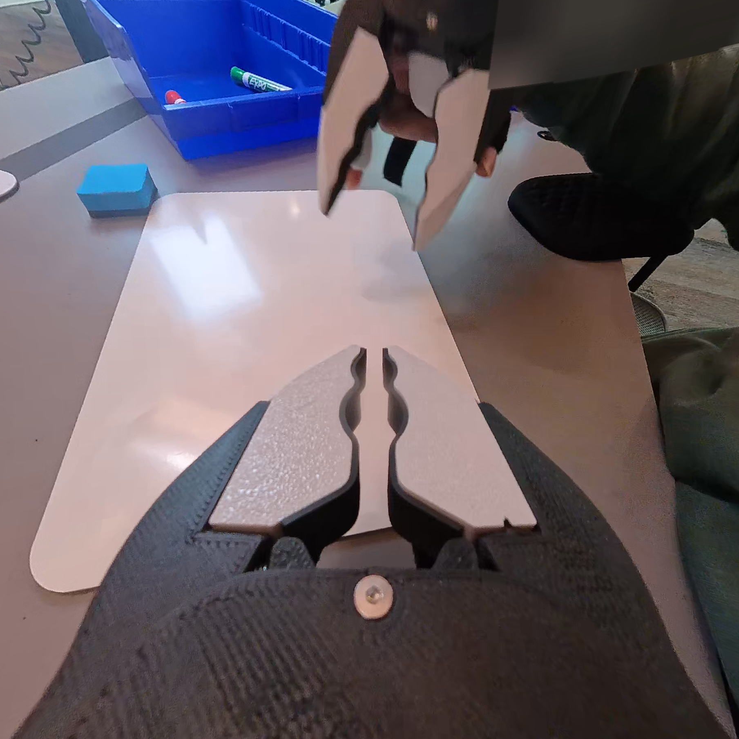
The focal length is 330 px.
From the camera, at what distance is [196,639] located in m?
0.046

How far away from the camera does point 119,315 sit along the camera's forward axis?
0.757 ft

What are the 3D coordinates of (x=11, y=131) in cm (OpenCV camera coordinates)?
(-39.1, -26.0, 37.0)

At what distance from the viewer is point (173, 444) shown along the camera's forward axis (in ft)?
0.594

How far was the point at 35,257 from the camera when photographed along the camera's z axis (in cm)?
25.8

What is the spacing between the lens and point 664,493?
0.182 m

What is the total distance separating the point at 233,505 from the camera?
0.221ft

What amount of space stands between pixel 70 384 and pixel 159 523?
0.631 feet

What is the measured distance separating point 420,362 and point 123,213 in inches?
12.93

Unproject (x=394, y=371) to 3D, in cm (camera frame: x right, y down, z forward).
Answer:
(0.9, 0.1, 11.1)

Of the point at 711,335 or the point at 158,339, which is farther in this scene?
the point at 711,335

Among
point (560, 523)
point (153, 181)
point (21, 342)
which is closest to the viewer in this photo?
point (560, 523)

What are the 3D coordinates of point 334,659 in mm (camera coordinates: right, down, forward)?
(-5, 38, 43)

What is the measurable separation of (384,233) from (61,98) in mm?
473

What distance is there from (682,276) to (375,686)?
2202 millimetres

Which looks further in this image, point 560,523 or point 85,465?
point 85,465

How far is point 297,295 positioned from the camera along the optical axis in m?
0.253

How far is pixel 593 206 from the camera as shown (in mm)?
322

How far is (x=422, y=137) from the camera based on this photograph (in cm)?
23.9

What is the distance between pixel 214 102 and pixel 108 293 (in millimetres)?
227

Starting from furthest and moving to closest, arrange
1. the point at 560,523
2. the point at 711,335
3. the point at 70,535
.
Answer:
the point at 711,335 → the point at 70,535 → the point at 560,523

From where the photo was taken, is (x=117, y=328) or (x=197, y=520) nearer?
(x=197, y=520)

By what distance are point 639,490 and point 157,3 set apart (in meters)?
0.747
